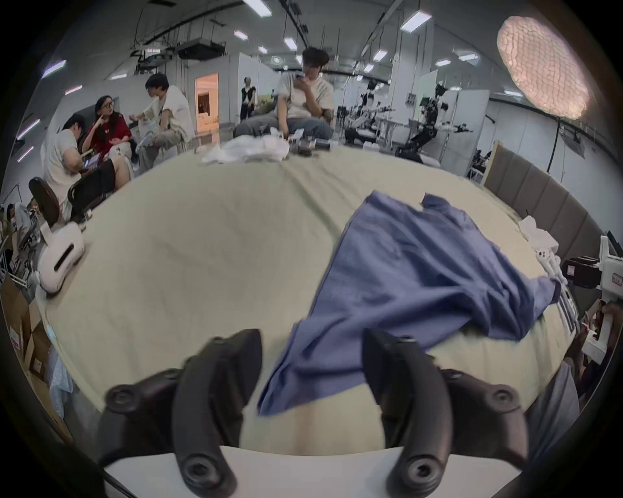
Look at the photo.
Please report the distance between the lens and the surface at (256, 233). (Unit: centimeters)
28.2 cm

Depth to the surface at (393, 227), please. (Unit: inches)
12.3 in

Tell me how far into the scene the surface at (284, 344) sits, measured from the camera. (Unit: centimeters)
16.3 cm

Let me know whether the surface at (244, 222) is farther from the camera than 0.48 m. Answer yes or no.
no

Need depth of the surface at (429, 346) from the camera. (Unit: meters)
0.151 m

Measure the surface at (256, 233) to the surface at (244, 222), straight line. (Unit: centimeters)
4.1 cm

